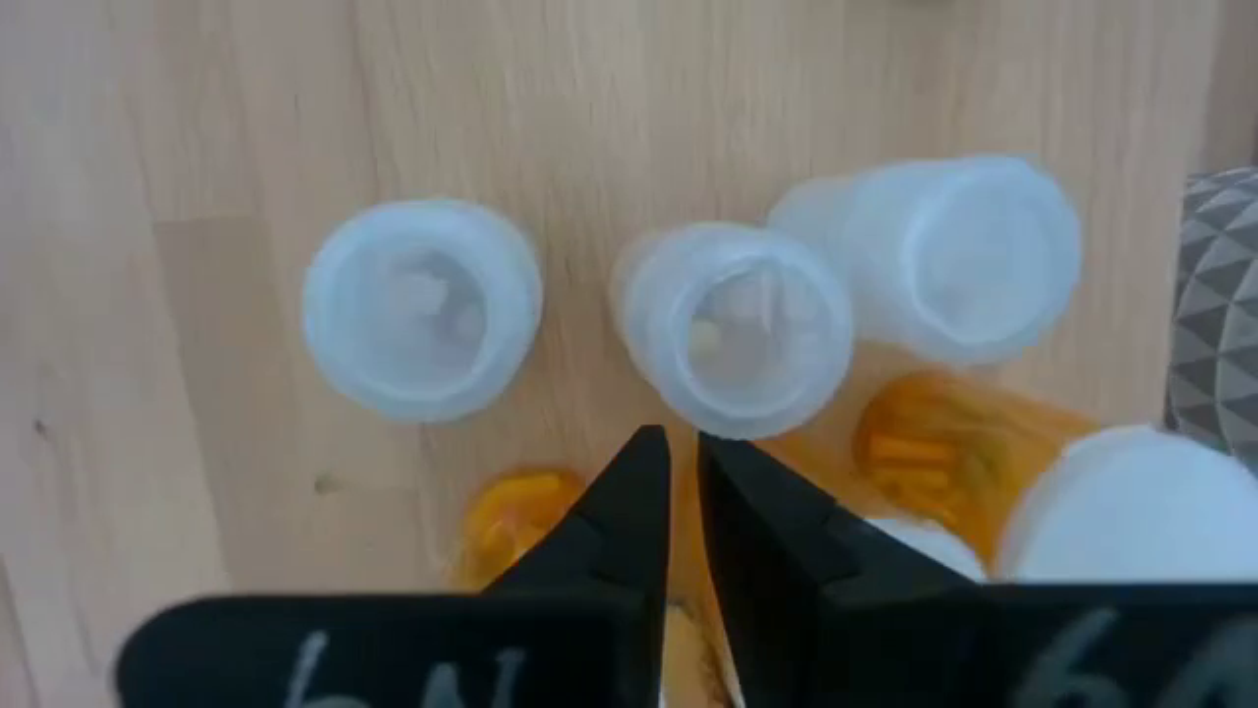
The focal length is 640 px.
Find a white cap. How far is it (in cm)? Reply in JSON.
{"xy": [421, 303], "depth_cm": 9.0}
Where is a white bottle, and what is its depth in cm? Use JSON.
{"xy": [946, 235], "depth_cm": 9.6}
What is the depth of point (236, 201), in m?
0.273
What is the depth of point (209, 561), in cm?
30.1
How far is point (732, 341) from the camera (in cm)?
10.2
